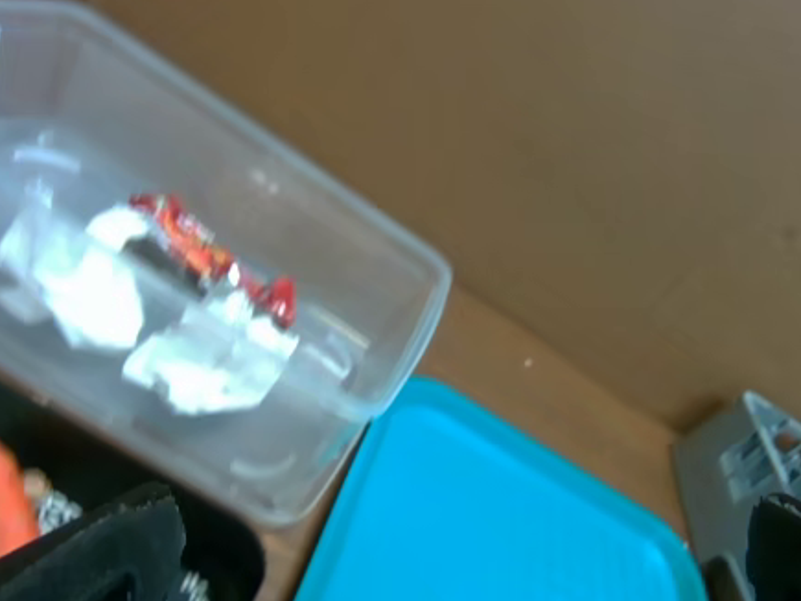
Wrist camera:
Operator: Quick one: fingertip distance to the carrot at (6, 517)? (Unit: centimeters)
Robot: 23.0
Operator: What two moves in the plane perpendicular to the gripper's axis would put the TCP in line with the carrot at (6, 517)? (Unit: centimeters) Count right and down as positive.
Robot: (-18.0, 10.3)
